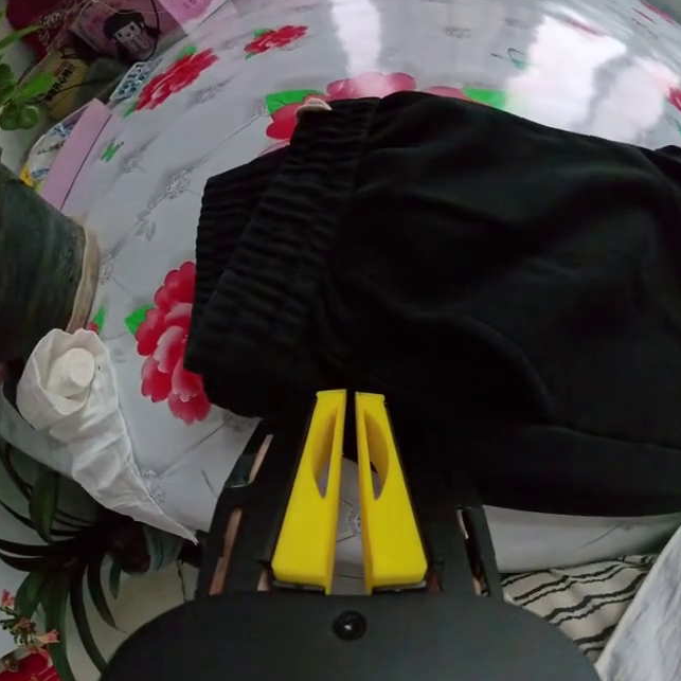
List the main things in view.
black garment, floral cover, yellow gripper fingers, white cloth or tissue, green plants, striped fabric
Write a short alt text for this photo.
A gripper with yellow fingers reaches toward a dark garment lying on a floral-patterned cover.
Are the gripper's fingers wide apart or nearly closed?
The gripper's fingers are nearly closed, with a narrow gap between them.
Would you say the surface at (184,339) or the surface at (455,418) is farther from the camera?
The surface at (184,339) is deeper.
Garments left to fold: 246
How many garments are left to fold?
246 garments
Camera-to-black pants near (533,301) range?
0.118 m, roughly.
